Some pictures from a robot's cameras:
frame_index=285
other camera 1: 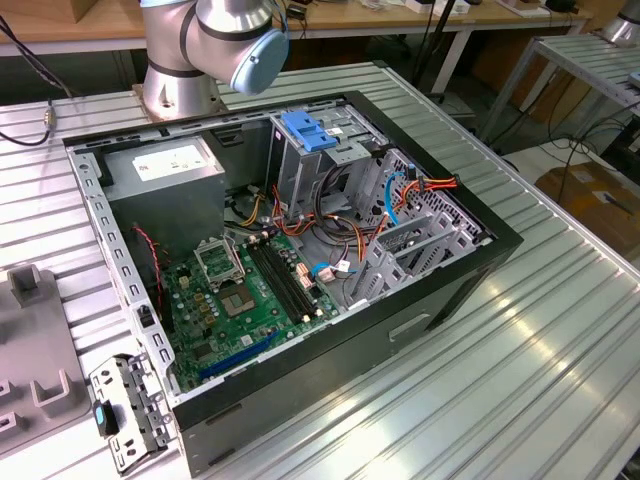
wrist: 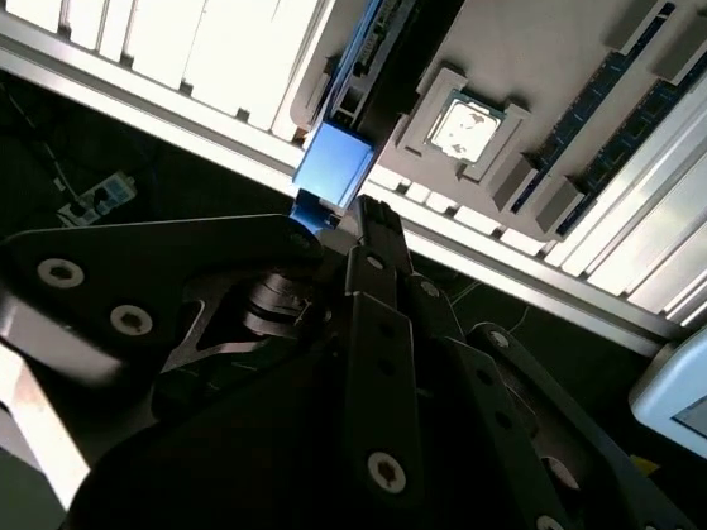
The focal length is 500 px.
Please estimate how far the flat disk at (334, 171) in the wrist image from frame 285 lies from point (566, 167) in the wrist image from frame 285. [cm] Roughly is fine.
22cm.
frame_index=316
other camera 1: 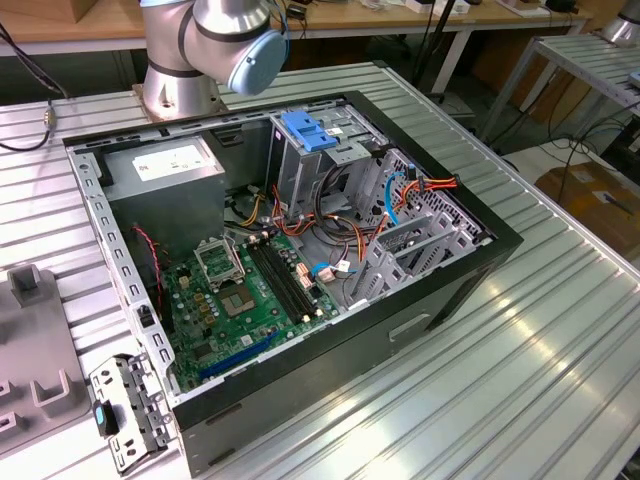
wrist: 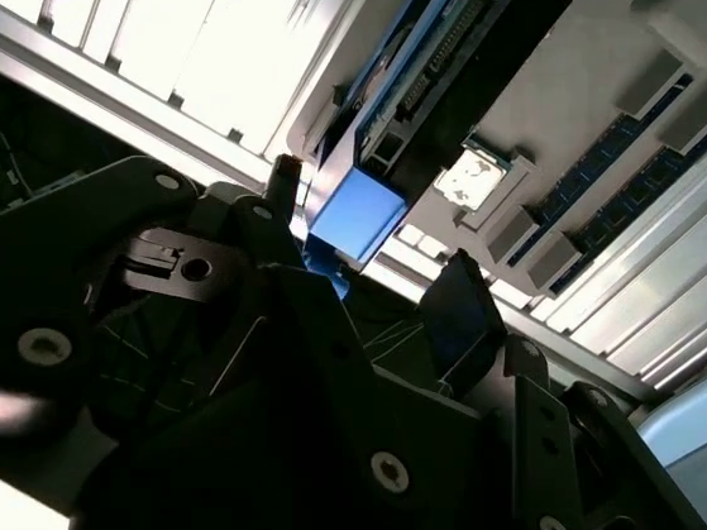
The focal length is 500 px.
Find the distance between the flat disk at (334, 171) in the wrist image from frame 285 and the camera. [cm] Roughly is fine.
18cm.
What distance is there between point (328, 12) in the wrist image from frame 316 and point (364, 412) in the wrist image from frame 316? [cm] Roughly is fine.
25cm.
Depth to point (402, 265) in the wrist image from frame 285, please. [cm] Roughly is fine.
14cm.
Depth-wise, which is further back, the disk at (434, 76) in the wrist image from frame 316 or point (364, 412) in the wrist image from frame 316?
The disk at (434, 76) in the wrist image from frame 316.
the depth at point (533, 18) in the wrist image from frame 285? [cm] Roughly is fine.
29cm.
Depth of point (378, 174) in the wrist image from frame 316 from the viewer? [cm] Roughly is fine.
15cm.
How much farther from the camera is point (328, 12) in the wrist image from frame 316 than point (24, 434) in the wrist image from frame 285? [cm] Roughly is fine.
20cm.
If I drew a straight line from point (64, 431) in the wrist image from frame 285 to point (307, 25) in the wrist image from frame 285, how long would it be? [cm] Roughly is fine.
29cm.
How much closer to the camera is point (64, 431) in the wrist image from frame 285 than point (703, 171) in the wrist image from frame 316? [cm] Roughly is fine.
25cm.
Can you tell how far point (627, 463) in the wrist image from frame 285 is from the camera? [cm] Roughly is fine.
10cm.
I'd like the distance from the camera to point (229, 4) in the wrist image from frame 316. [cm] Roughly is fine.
27cm.
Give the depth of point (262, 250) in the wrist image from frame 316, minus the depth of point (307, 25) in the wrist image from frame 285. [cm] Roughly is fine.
-20cm.
